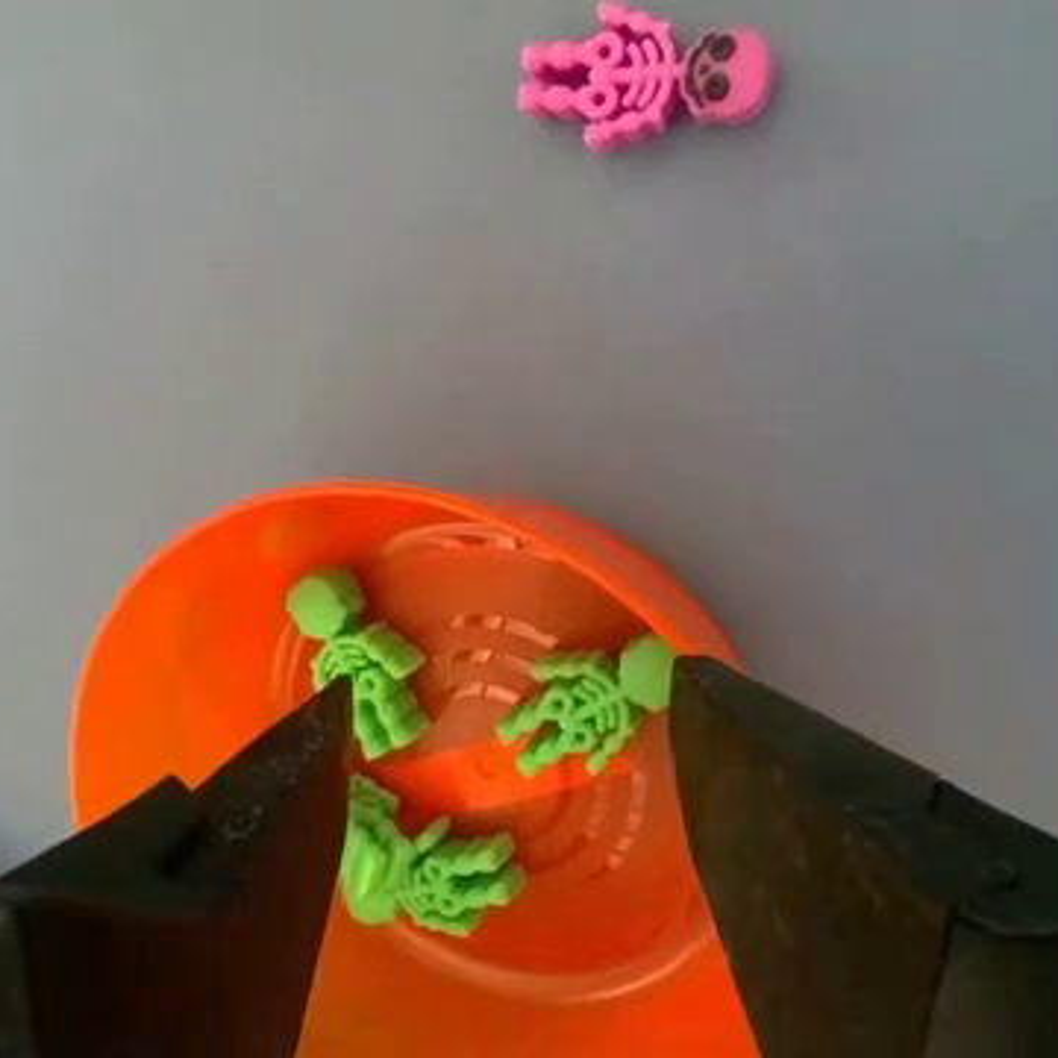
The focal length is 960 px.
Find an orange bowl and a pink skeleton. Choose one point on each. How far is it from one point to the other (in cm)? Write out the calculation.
Orange bowl: at (189, 615), depth ≈ 15.9 cm
Pink skeleton: at (648, 72), depth ≈ 12.8 cm
Difference in the image plane ≈ 10.2 cm
Depth difference = 15.9 - 12.8 = 3.1 cm
Distance = sqrt(difference in the image plane^2 + depth difference^2) = sqrt(10.2^2 + 3.1^2) = 10.7 cm
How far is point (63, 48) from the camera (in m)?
0.181
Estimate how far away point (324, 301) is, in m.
0.169
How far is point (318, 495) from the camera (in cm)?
13.7
